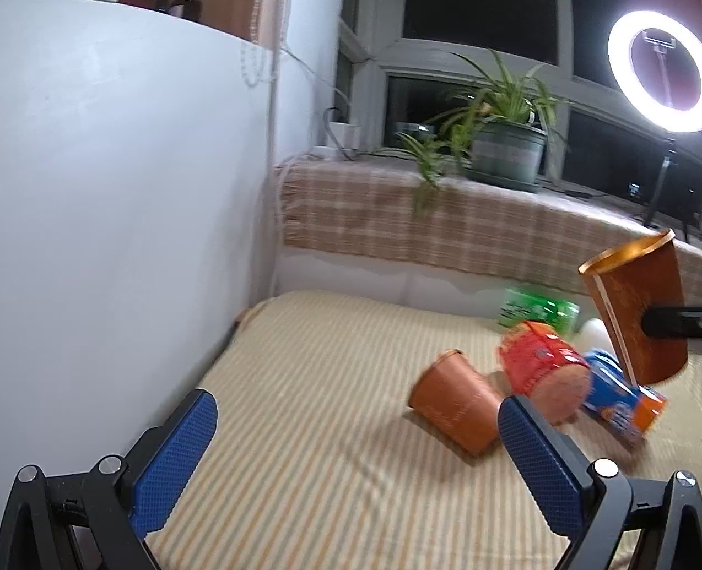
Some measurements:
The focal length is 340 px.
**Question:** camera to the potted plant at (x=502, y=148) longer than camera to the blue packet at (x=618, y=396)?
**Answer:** yep

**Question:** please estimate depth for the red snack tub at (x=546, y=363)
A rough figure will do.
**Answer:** 11 inches

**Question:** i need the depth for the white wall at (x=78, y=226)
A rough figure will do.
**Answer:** 8 inches

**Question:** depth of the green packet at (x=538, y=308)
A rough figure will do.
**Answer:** 17 inches

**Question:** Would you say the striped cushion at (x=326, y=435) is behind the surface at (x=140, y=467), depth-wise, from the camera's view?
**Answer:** yep

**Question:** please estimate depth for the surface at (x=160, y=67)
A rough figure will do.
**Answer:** 10 inches

